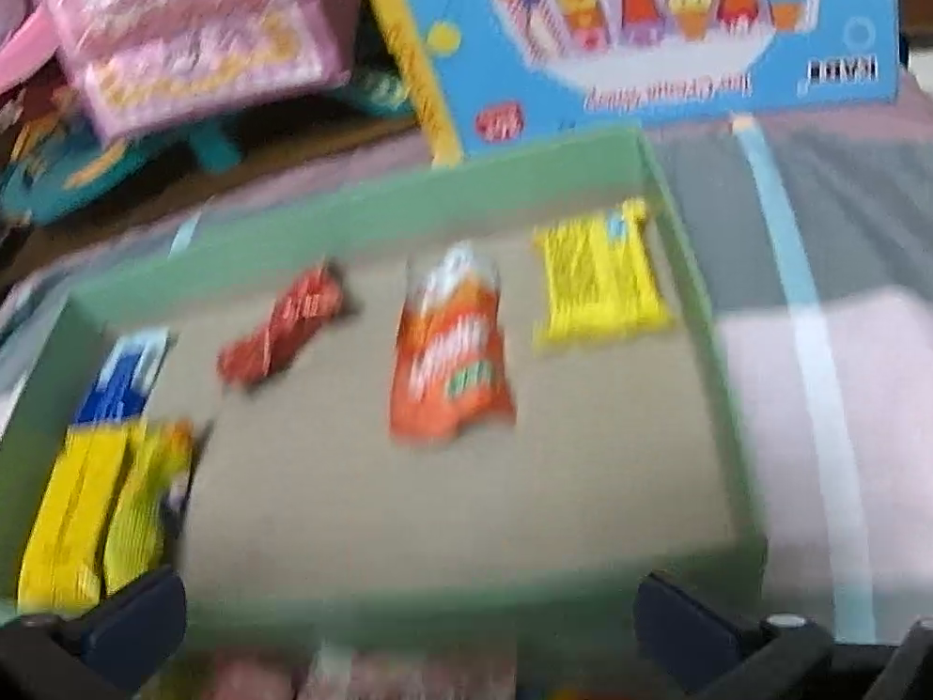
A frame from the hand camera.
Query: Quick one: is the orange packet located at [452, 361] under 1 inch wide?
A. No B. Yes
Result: A
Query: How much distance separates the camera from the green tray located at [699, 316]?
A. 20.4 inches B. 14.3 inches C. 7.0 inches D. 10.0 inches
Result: D
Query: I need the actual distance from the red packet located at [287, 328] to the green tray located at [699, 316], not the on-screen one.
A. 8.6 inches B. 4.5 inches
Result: A
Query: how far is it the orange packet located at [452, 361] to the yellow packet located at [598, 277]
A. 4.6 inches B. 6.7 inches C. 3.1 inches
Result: C
